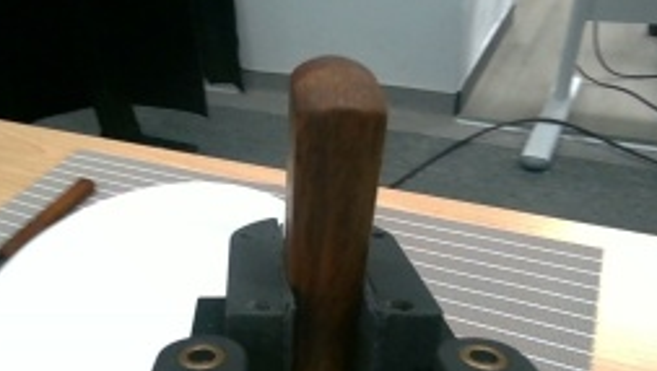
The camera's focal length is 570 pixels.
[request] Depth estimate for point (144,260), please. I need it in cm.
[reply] 36.8 cm
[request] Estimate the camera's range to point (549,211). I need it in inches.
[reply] 56.6 in
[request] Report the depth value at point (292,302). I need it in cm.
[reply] 7.9 cm
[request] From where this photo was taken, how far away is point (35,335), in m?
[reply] 0.302 m
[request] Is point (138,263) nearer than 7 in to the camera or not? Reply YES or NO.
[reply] NO
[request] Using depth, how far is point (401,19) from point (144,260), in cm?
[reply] 151.4 cm
